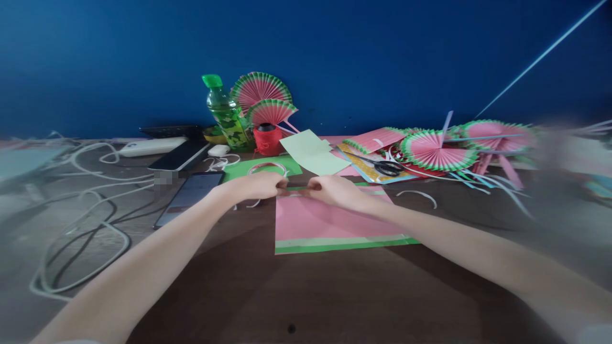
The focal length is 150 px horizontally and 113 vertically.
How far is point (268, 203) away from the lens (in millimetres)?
282

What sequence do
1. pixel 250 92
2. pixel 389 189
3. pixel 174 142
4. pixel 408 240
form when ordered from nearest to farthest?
pixel 408 240
pixel 389 189
pixel 250 92
pixel 174 142

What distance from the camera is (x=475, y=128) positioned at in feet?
1.25

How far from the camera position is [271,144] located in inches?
14.21

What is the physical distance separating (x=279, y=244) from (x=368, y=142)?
361 millimetres

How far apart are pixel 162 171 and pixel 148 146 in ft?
0.49

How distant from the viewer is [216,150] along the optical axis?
1.285ft

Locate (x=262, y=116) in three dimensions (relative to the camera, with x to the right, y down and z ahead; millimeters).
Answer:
(-94, -187, 375)

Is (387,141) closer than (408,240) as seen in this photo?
No

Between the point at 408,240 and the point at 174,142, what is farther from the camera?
the point at 174,142

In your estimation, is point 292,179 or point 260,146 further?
point 260,146

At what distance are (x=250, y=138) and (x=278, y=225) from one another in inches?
11.58

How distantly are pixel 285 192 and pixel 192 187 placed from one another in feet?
0.61

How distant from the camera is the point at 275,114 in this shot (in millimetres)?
369

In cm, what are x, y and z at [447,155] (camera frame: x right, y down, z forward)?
(32.0, -5.1, 33.1)

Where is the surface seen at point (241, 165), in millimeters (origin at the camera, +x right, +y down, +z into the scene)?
(-142, -26, 371)

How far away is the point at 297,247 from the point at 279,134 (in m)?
0.30

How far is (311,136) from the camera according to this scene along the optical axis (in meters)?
0.40

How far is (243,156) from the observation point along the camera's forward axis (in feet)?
1.35

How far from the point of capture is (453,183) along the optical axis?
31.1 cm

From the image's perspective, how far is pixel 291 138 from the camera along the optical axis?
382 millimetres

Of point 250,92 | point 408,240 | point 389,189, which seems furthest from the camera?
point 250,92

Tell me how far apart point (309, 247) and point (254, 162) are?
0.890ft
